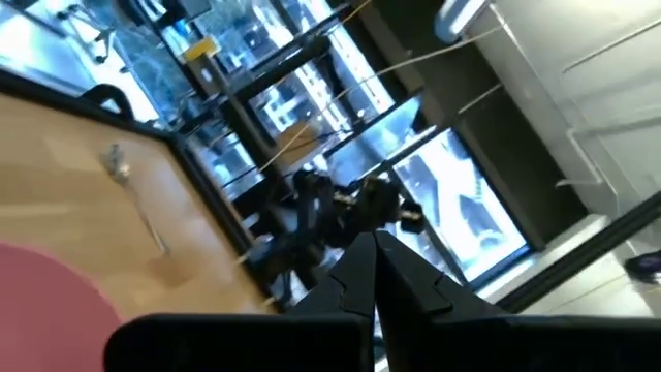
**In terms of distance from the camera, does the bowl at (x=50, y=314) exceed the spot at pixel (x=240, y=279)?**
nope

